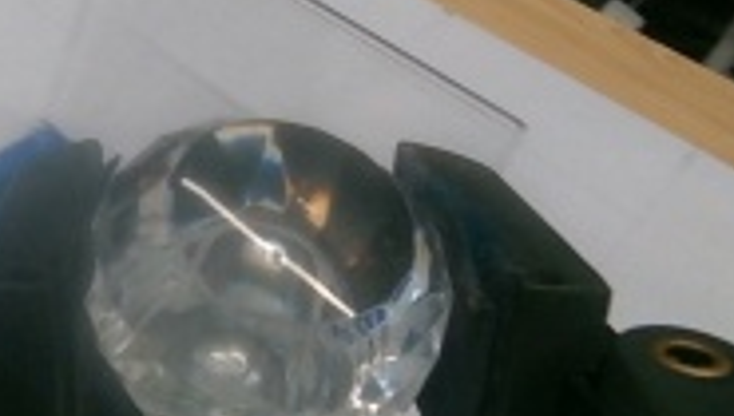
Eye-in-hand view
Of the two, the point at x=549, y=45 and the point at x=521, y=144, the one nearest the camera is the point at x=521, y=144.
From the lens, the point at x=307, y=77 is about 24.0 cm away.
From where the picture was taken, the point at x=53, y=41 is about 33.6 cm away.
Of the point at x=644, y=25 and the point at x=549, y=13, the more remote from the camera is the point at x=644, y=25.
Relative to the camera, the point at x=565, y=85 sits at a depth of 40.0 cm.
